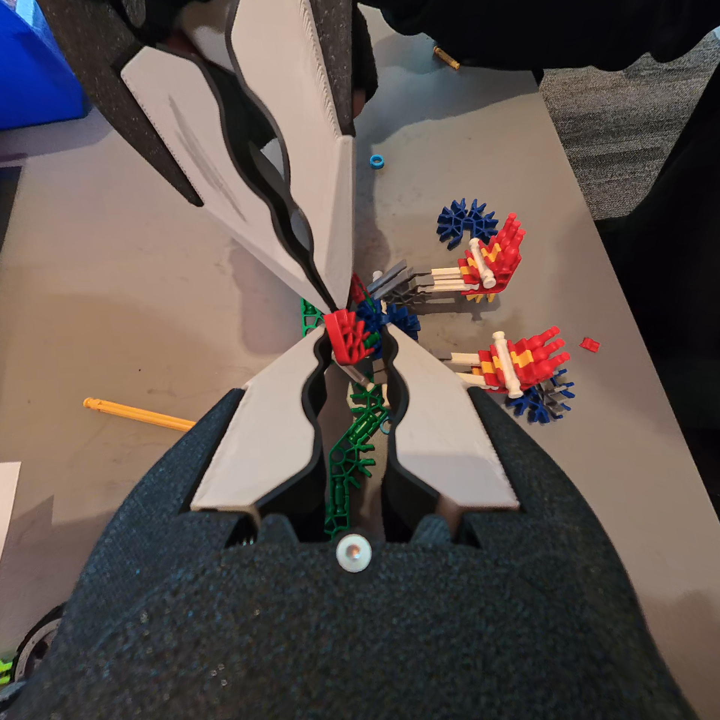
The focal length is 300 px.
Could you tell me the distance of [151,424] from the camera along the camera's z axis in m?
0.17

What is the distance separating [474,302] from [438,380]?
0.349 ft

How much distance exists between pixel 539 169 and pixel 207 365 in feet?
0.83

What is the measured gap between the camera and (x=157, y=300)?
0.612 feet

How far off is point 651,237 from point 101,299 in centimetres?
35.7

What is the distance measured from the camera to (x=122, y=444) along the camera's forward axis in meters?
0.17

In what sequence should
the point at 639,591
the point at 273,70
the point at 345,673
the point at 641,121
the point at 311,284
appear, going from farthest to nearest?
the point at 641,121
the point at 639,591
the point at 311,284
the point at 273,70
the point at 345,673

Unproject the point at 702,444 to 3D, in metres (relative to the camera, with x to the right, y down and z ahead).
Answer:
(0.194, 0.048, 0.171)

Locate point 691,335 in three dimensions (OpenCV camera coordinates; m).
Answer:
(0.193, -0.014, 0.176)

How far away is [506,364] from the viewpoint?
13.9 cm

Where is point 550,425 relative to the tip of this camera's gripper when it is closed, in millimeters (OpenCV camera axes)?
(104, 51, 14)

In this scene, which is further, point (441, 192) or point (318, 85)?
point (441, 192)

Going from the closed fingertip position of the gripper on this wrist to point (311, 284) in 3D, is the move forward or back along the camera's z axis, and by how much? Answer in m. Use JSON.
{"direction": "back", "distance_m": 0.029}

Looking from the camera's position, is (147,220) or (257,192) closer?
(257,192)

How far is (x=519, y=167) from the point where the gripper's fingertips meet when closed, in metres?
0.17

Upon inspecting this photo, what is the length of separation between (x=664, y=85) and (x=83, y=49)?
6.371 ft

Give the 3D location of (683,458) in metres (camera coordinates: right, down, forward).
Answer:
(0.172, 0.052, 0.161)

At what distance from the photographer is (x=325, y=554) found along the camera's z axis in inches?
2.01

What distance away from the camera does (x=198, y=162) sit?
0.10 meters

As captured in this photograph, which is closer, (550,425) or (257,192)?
(257,192)

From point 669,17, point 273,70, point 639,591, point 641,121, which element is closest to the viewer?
point 273,70

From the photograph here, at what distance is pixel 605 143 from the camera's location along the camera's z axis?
111.0 cm

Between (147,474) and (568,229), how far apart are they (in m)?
0.25

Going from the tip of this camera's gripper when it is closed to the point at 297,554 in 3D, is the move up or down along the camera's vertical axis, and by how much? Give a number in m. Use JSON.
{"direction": "down", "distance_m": 0.048}

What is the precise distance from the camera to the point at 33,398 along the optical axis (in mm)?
171

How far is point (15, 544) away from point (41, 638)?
4.7 cm

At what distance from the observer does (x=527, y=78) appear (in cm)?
22.9
